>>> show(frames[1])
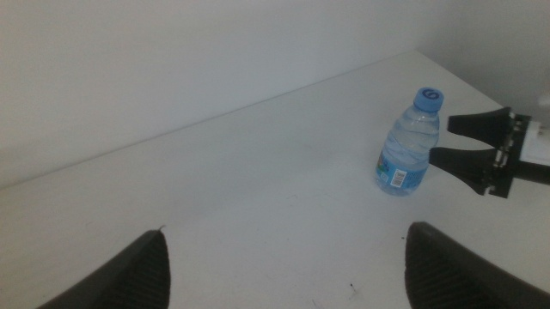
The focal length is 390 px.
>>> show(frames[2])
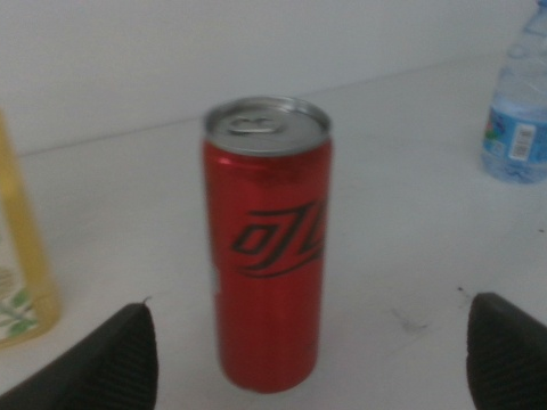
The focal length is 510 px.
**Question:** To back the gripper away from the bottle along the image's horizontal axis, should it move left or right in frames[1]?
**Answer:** left

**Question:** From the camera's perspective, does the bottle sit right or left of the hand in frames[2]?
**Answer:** right

